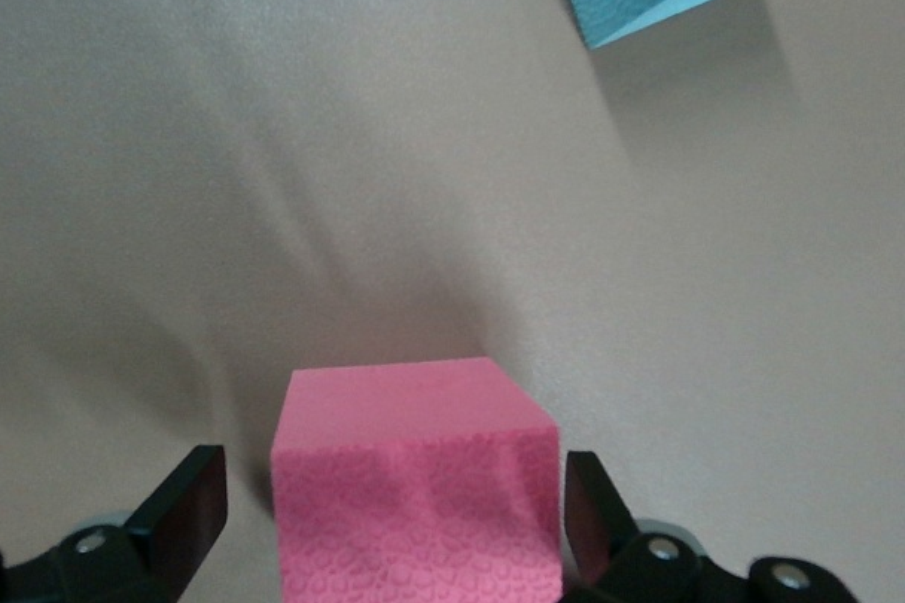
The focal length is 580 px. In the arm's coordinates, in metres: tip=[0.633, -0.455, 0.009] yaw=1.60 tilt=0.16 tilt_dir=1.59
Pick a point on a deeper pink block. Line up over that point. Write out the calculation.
Deeper pink block: pixel (417, 471)
Spot straight below the gripper: (397, 479)
Offset right in the picture: about 0.000 m
Offset up in the picture: about 0.024 m
Picture right, in the arm's axes = (cos(yaw), sin(yaw)) = (cos(1.60), sin(1.60)) = (-0.029, 1.000)
Picture up, in the arm's axes = (-sin(yaw), cos(yaw)) = (-1.000, -0.029)
Move = offset right * picture right + offset up * picture up = 0.000 * (-0.029, 1.000) + 0.024 * (-1.000, -0.029) = (-0.024, -0.001) m
Goal = tip + move = (0.633, -0.455) + (-0.024, -0.001) = (0.609, -0.456) m
Distance to move = sqrt((-0.024)^2 + (-0.001)^2) = 0.024 m
Lined up before moving (within 0.02 m)? 0.024 >= 0.02, so no
